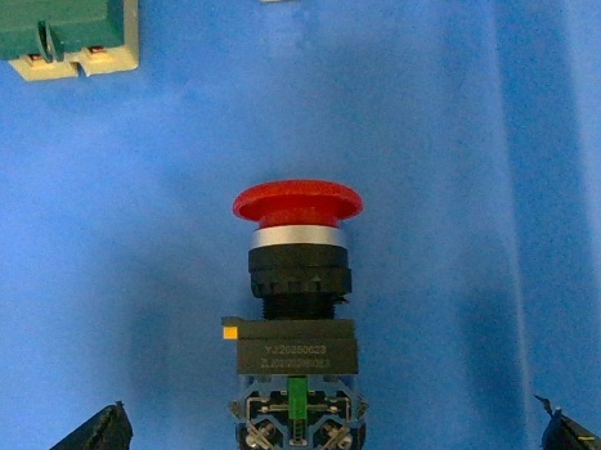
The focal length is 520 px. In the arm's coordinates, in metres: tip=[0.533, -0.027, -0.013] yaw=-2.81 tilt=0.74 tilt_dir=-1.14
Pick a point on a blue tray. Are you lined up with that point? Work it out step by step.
Blue tray: at (59, 243)
Spot straight below the gripper: (324, 411)
Error right in the image ≈ -0.090 m
Error up in the image ≈ 0.054 m
Image right, in the arm's axes = (cos(yaw), sin(yaw)) = (cos(-2.81), sin(-2.81)) = (-0.946, -0.326)
Image up, in the arm's axes = (-sin(yaw), cos(yaw)) = (0.326, -0.946)
Move = error right × image right + error up × image up = -0.090 × (-0.946, -0.326) + 0.054 × (0.326, -0.946) = (0.103, -0.022) m
Target = tip + move = (0.533, -0.027) + (0.103, -0.022) = (0.636, -0.049) m
Distance to move = √(0.103² + (-0.022)²) = 0.105 m
Lined up (within 0.02 m)? 0.105 ≥ 0.02, so no
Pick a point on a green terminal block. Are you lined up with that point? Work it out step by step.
Green terminal block: at (52, 31)
Spot straight below the gripper: (324, 411)
Error right in the image ≈ -0.083 m
Error up in the image ≈ 0.111 m
Image right, in the arm's axes = (cos(yaw), sin(yaw)) = (cos(-2.81), sin(-2.81)) = (-0.946, -0.326)
Image up, in the arm's axes = (-sin(yaw), cos(yaw)) = (0.326, -0.946)
Move = error right × image right + error up × image up = -0.083 × (-0.946, -0.326) + 0.111 × (0.326, -0.946) = (0.115, -0.078) m
Target = tip + move = (0.533, -0.027) + (0.115, -0.078) = (0.648, -0.105) m
Distance to move = √(0.115² + (-0.078)²) = 0.139 m
Lined up (within 0.02 m)? 0.139 ≥ 0.02, so no
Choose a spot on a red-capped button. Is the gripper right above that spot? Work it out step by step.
Red-capped button: at (300, 201)
Spot straight below the gripper: (324, 411)
Error right in the image ≈ -0.007 m
Error up in the image ≈ 0.053 m
Image right, in the arm's axes = (cos(yaw), sin(yaw)) = (cos(-2.81), sin(-2.81)) = (-0.946, -0.326)
Image up, in the arm's axes = (-sin(yaw), cos(yaw)) = (0.326, -0.946)
Move = error right × image right + error up × image up = -0.007 × (-0.946, -0.326) + 0.053 × (0.326, -0.946) = (0.024, -0.048) m
Target = tip + move = (0.533, -0.027) + (0.024, -0.048) = (0.557, -0.075) m
Distance to move = √(0.024² + (-0.048)²) = 0.054 m
Lined up (within 0.02 m)? 0.054 ≥ 0.02, so no
